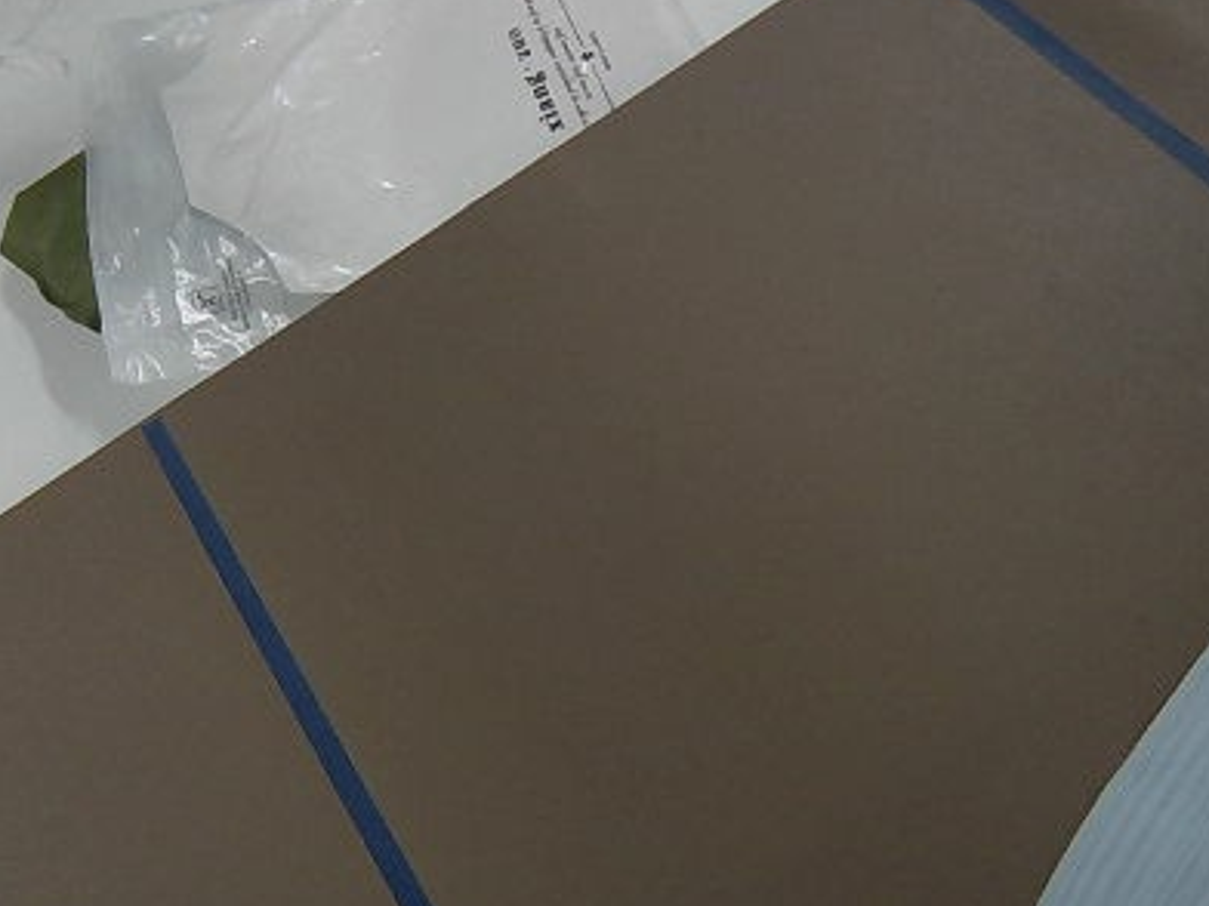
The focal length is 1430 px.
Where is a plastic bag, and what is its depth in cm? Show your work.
Position in the image: (294, 134)
Edges: (88, 217), (696, 44)
Apparent span = √((696 − 88)² + (217 − 44)²) = 632 px
Real span ≈ 33.7 cm
Distance from the camera = focal length × real span ÷ apparent span = 1430 × 33.7 ÷ 632 = 76.3 cm
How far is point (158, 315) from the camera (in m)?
0.710
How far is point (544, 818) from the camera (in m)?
0.498
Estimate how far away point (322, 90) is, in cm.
80.8
